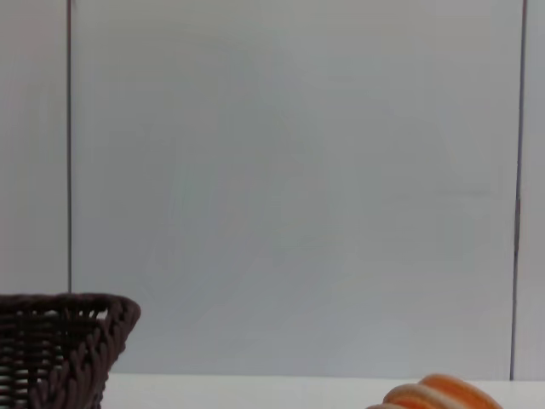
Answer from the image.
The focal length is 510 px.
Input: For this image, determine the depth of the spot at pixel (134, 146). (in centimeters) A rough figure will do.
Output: Around 48cm.
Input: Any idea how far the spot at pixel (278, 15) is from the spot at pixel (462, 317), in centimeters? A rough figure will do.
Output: Around 33cm.
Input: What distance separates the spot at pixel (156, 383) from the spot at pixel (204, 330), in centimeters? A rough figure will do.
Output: Around 7cm.
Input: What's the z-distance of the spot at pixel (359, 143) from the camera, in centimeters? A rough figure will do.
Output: Around 47cm.
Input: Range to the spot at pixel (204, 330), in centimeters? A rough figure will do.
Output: Around 51cm.
